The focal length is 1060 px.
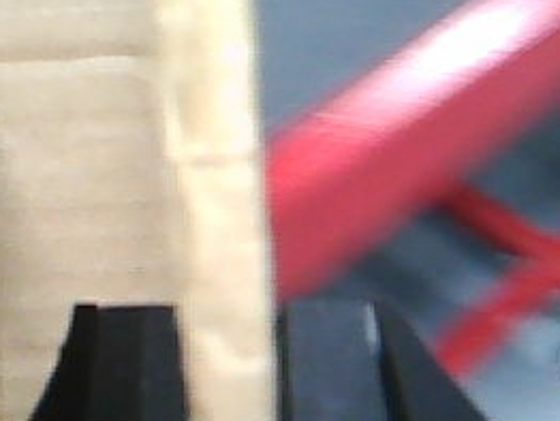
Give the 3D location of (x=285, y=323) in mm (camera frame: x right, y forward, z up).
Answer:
(0, 99, -10)

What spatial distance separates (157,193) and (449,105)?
36.2cm

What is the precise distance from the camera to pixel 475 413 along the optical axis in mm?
92

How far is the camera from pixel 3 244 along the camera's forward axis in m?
0.25

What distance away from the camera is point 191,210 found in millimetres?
91

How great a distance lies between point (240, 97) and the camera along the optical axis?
9.1 centimetres

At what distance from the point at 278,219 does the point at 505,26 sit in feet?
0.69

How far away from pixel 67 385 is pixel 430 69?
1.746 ft

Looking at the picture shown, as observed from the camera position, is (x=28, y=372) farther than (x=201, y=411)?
Yes

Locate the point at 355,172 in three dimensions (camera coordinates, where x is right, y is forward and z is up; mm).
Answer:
(40, 565, 21)

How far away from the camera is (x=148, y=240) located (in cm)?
26.0

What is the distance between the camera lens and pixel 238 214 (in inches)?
3.60

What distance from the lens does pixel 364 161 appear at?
1.866 feet

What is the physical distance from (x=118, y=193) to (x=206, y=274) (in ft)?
0.57

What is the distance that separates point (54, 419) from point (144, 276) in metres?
0.17

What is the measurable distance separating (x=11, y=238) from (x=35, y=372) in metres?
0.03

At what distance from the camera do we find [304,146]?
1.846 feet

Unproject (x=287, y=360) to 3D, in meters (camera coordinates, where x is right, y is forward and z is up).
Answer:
(0.001, 0.095, -0.013)

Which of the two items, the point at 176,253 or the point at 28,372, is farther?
the point at 28,372

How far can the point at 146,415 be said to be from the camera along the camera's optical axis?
90mm
